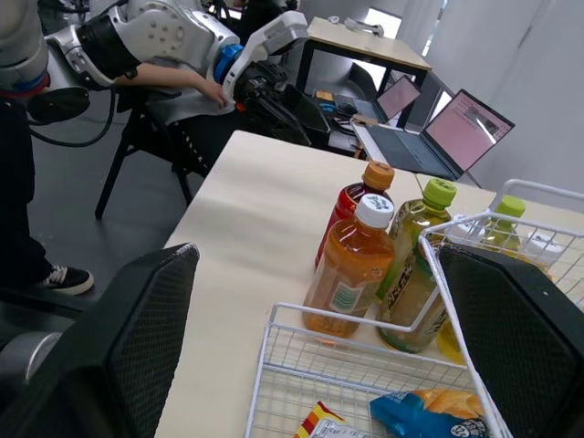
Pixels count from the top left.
Please work out how wide the white cap seen at (374, 212) is. -> Looks like 2.8 cm.
Next: the red bottle seen at (378, 177) or the white cap seen at (374, 212), which is closer to the camera? -> The white cap is nearer.
From the camera, how far is the green bottle seen at (426, 212)? -> I'd estimate 35.5 cm.
